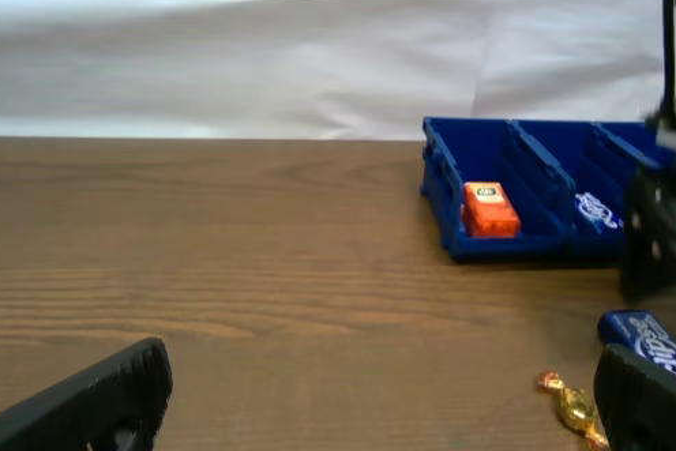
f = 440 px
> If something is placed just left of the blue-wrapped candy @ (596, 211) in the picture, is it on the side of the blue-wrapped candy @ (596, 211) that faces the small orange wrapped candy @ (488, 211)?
Yes.
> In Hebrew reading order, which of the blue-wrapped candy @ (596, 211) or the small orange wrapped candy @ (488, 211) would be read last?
The small orange wrapped candy.
